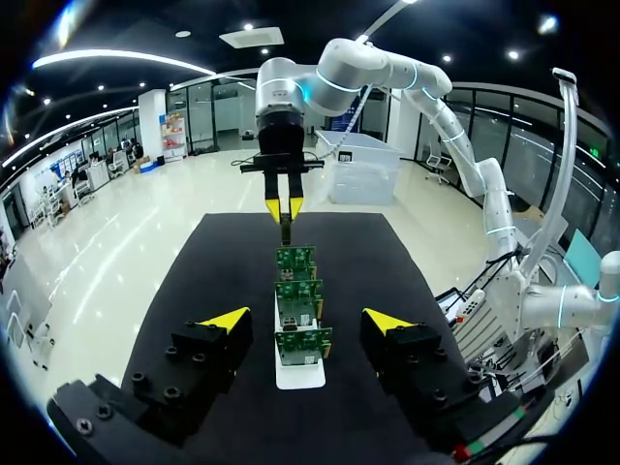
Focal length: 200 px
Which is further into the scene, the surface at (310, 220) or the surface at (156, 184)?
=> When the surface at (310, 220) and the surface at (156, 184) are compared by camera distance, the farther is the surface at (156, 184).
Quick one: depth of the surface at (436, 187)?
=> In camera coordinates, the surface at (436, 187) has a depth of 390.8 cm.
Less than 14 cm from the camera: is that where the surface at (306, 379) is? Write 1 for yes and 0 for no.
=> 0
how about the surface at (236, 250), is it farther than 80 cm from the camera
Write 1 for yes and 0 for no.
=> 0
